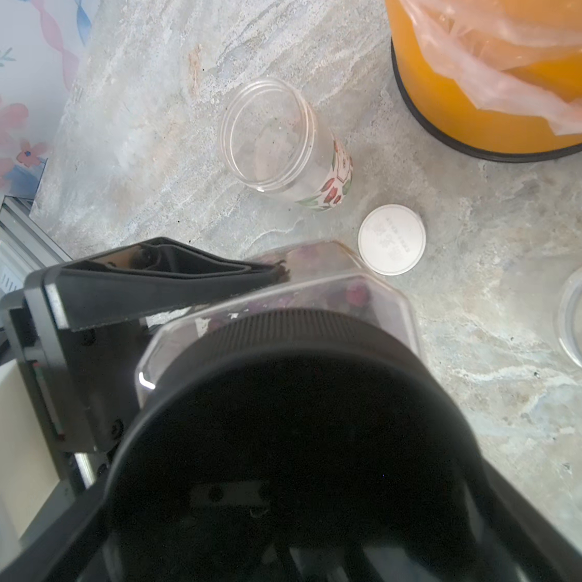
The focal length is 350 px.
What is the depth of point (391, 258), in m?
0.335
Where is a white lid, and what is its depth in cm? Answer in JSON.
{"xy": [391, 234], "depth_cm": 33.4}
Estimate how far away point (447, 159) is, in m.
0.321
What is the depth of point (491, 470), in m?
0.082
